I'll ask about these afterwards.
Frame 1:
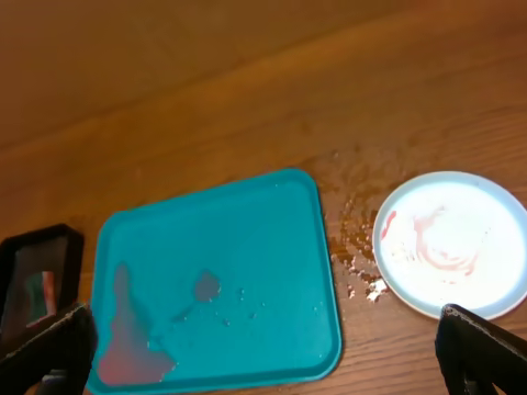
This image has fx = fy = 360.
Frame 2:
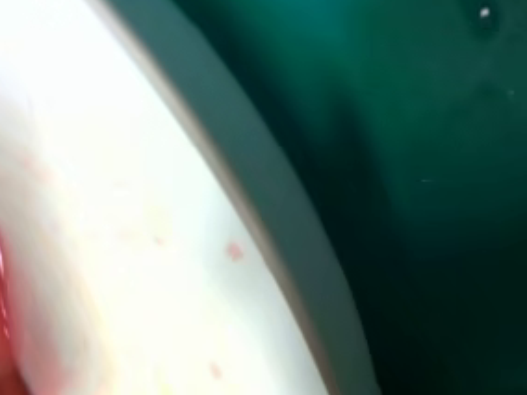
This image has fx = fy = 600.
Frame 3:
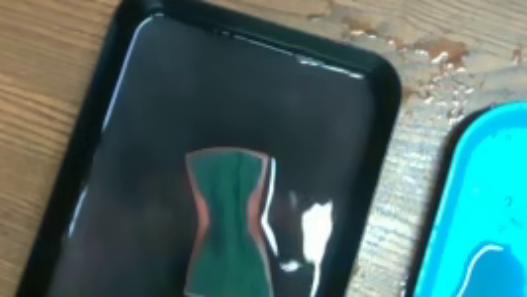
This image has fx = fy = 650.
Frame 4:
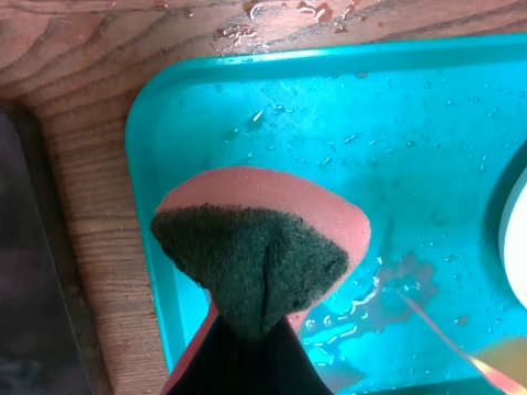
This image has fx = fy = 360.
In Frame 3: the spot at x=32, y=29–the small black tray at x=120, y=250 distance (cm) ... 16.5
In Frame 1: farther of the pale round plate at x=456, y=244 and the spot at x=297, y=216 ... spot at x=297, y=216
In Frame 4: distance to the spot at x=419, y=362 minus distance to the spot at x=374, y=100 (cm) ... 8.3
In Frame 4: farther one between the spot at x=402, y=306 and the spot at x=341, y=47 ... spot at x=402, y=306
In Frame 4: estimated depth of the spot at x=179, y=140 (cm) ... 22.4
